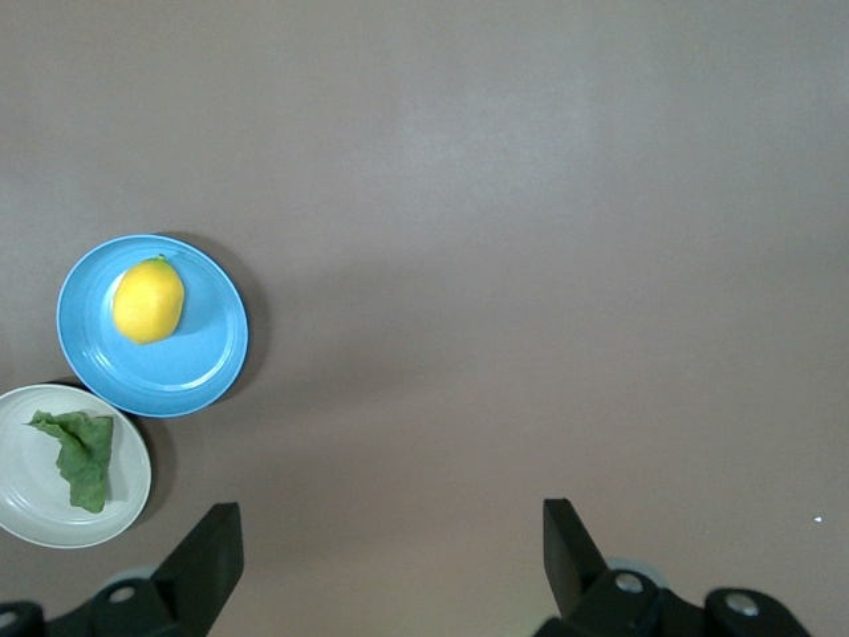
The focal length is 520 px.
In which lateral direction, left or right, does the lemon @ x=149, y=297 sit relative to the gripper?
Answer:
I'm going with left.
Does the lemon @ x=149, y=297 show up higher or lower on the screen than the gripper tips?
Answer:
The lemon @ x=149, y=297 is higher in the photo.
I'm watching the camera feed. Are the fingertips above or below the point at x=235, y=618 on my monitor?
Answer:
In the camera image, the fingertips are above the point at x=235, y=618.
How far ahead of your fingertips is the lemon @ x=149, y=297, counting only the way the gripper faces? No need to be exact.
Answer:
It's 0.34 meters.
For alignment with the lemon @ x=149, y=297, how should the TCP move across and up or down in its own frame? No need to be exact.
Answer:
Move the gripper 0.26 meters to the left and 0.04 meters up.
